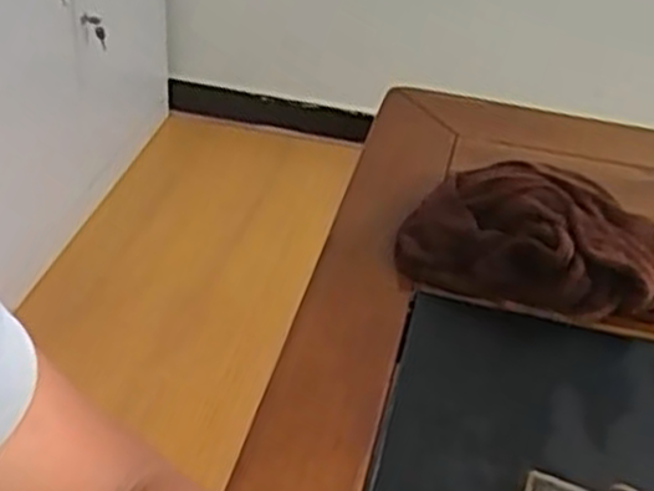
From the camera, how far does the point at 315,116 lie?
2.190 metres

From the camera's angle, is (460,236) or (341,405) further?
(460,236)

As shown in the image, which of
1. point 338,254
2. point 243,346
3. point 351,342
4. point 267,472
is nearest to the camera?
point 267,472

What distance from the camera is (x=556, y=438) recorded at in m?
0.509

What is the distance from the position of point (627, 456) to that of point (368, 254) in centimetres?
20.6

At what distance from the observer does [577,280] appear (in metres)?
0.577

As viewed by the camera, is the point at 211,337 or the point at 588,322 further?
the point at 211,337

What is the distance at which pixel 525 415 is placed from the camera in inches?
20.61

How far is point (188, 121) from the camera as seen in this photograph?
2.260 meters

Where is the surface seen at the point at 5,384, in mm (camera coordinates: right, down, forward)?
(-104, 45, 305)

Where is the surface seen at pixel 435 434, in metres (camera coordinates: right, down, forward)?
(0.058, 0.101, 0.507)

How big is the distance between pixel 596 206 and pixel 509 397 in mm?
157

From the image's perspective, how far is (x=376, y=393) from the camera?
523mm

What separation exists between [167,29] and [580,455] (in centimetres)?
184.4

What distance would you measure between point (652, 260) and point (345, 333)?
0.639 feet

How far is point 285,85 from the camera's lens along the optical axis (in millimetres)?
2150

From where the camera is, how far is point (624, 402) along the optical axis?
544mm

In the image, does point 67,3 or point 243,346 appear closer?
point 67,3

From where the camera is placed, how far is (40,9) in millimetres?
1586

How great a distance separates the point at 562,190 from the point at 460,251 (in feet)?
0.244

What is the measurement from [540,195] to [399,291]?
10.6 centimetres

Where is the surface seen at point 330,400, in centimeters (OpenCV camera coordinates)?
(0.2, 8.5, 52.0)

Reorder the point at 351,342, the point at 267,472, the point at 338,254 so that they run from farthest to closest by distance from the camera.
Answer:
the point at 338,254, the point at 351,342, the point at 267,472
